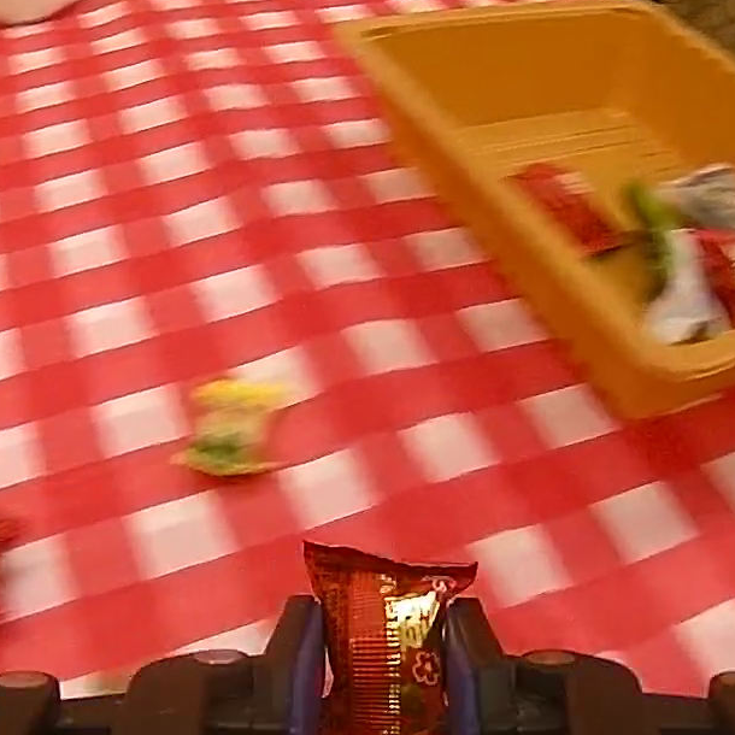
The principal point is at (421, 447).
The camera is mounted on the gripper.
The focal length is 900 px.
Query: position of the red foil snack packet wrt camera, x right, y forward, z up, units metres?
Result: 0.001, 0.143, -0.043
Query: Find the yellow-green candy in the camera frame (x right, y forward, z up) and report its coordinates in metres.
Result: -0.054, 0.322, -0.010
